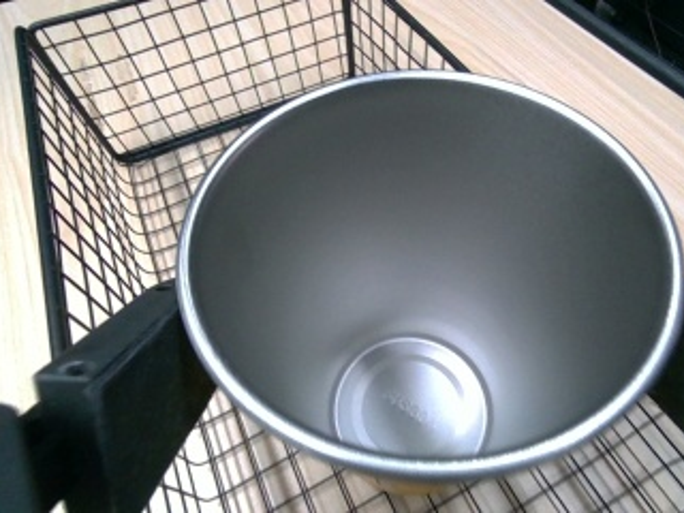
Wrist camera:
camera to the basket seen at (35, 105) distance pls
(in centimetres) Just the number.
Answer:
17.0
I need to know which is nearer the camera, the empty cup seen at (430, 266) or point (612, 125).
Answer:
empty cup seen at (430, 266)
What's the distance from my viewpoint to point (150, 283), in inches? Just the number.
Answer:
8.7
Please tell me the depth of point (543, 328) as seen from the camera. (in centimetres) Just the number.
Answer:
9.4
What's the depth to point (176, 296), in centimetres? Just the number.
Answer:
7.4
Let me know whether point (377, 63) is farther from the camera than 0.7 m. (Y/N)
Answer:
N
